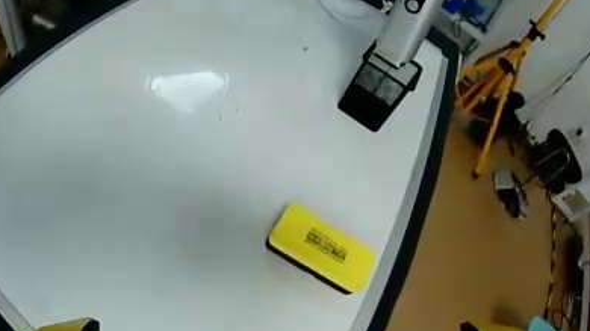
* **real length of the yellow eraser at <310, 242>:** 110 mm
* **lens-to-yellow eraser at <310, 242> distance:** 313 mm
